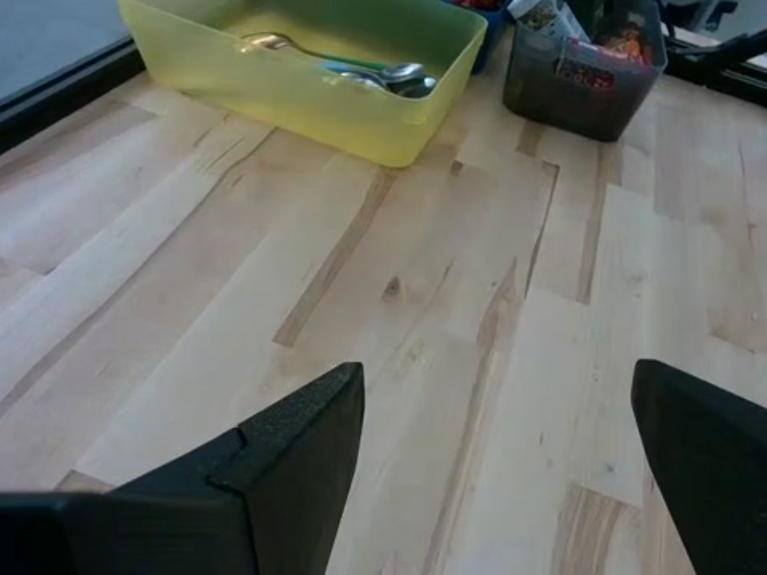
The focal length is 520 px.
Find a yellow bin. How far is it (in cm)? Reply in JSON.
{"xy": [274, 85], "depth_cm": 38.7}
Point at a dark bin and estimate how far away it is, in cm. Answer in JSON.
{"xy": [575, 88], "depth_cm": 47.0}
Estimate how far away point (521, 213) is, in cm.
40.7
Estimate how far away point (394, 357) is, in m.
0.30
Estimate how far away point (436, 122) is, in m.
0.43
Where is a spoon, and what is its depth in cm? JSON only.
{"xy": [394, 72], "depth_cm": 47.2}
